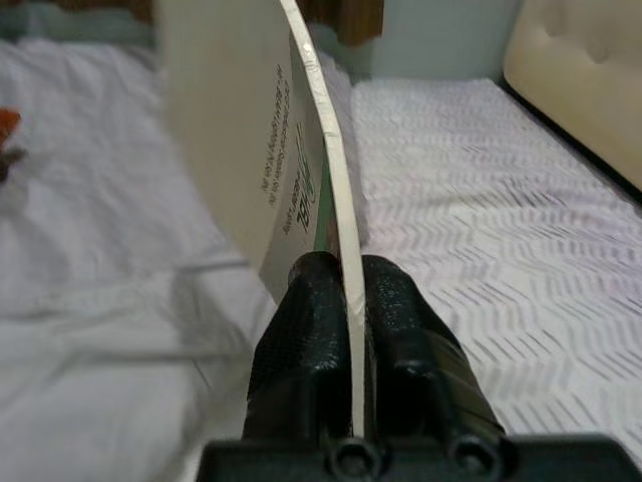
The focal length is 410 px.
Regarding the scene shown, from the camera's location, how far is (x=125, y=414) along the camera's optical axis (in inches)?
11.65

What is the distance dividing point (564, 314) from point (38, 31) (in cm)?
115.0

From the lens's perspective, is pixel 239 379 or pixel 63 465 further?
pixel 239 379

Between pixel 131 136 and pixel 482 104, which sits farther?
pixel 482 104

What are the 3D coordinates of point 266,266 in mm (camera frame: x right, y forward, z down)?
(-25, 189, 13)

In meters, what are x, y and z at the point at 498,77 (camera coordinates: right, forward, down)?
(0.444, 1.018, -0.403)

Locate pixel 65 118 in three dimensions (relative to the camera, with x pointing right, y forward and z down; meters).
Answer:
(-0.431, 0.683, -0.201)

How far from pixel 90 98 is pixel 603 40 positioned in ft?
3.00

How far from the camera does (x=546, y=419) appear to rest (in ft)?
1.19

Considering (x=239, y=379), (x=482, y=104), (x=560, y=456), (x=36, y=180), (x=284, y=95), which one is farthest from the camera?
(x=482, y=104)

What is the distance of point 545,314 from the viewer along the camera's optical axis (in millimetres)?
448

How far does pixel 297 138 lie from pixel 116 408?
0.27 m

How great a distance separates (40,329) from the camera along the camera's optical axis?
33.4 cm

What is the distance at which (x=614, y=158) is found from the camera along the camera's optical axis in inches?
26.43

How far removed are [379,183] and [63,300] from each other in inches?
17.70

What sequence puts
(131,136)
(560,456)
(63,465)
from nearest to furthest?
(560,456) → (63,465) → (131,136)

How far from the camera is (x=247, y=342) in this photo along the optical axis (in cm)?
35.0

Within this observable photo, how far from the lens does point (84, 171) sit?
577 mm

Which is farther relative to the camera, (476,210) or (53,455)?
(476,210)

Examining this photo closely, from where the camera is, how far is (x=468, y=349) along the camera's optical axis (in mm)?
408

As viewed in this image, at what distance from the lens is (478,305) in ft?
1.49

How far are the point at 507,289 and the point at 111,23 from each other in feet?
3.16

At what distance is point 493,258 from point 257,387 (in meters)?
0.50
